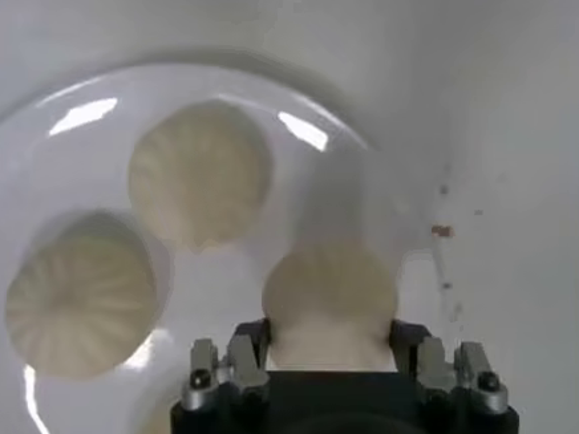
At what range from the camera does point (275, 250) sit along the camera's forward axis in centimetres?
31.4

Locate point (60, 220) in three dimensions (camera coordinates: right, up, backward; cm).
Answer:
(-15.2, -0.3, -29.4)

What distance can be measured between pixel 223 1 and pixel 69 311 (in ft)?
0.79

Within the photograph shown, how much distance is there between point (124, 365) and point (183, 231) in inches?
3.89

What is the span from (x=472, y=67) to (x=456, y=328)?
0.686 ft

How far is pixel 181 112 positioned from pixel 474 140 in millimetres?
226

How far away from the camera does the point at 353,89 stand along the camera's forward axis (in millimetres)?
332

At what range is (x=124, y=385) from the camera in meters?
0.29

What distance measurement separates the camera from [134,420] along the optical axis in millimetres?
295

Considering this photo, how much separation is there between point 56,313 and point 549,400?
37.1cm

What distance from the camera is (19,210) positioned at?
0.29m

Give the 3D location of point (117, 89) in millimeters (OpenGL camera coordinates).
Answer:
(-118, 88, -306)

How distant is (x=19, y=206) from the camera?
0.29m

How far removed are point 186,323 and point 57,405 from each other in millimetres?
97

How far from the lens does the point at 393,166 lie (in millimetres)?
332

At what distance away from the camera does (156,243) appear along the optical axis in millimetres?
304

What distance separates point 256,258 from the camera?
31.2cm

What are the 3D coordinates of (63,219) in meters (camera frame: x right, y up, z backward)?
(-0.150, -0.002, -0.295)

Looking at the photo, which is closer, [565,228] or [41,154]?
[41,154]
